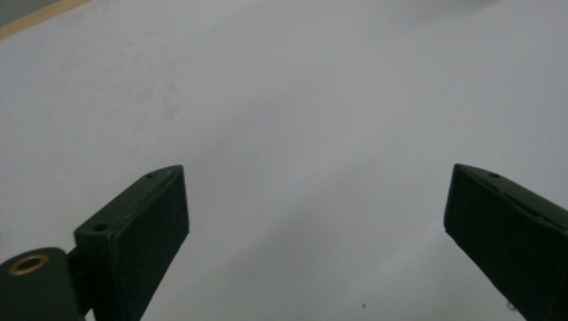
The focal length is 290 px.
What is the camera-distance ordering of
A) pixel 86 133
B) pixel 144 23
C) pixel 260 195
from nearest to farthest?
1. pixel 260 195
2. pixel 86 133
3. pixel 144 23

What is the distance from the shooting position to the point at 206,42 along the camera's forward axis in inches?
8.96

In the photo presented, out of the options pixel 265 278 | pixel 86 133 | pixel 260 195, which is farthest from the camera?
pixel 86 133

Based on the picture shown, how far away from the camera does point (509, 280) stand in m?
0.072

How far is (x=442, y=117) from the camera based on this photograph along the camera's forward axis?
0.554 feet

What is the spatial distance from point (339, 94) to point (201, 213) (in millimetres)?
111

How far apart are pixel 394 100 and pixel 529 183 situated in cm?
8.1

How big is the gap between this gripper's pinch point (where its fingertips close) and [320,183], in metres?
0.047

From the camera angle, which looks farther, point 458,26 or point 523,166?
point 458,26

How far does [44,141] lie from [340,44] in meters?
0.218

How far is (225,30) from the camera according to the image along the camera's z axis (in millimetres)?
232

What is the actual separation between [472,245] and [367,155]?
0.085 meters

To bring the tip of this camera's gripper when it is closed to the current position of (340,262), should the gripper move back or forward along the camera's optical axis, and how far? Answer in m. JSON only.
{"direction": "forward", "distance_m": 0.025}

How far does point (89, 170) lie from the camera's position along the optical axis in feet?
0.601

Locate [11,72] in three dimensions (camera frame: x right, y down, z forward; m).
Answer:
(-0.226, -0.073, 0.239)

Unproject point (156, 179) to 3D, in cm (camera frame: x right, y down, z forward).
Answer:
(-3.7, 0.6, 8.4)

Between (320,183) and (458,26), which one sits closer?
(320,183)

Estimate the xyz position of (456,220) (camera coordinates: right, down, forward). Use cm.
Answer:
(5.3, 1.8, 8.9)

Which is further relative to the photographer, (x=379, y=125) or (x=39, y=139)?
(x=39, y=139)

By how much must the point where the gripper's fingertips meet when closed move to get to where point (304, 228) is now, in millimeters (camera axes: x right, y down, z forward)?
(1, 27, 35)

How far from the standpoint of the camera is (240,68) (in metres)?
0.209

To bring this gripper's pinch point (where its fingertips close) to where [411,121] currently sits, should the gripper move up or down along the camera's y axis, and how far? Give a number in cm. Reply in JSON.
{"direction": "up", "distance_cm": 3.1}

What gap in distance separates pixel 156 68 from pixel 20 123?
4.11 inches

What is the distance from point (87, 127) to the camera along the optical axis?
7.89 inches

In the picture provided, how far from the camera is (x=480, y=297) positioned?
0.408 ft

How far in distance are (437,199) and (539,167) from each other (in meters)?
0.056

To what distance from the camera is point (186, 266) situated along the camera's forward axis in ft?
0.481
